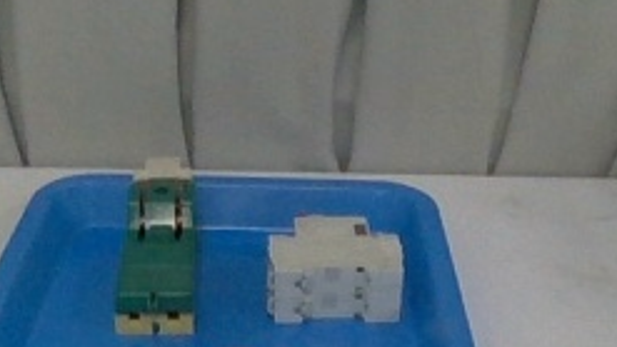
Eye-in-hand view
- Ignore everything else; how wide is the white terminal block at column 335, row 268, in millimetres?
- 77 mm
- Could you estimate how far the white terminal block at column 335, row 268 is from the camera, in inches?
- 22.3 in
